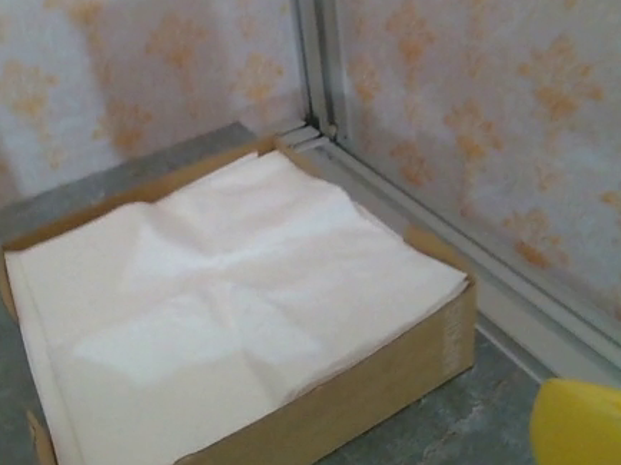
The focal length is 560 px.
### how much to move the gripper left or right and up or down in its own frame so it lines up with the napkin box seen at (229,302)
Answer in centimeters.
Left by 1.1 centimeters, down by 10.9 centimeters.

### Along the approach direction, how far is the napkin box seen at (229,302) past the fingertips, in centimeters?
Approx. 17.5 centimeters.

